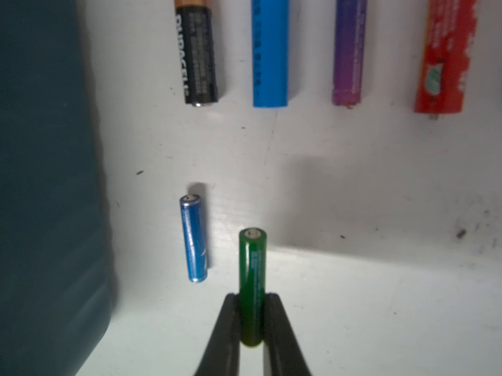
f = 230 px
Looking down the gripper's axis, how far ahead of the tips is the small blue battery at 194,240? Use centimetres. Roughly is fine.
3 cm.

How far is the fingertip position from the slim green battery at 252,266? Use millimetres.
24 mm.

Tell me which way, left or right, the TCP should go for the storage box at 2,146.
Left.

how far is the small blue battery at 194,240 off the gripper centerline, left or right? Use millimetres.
Left: 26 mm.

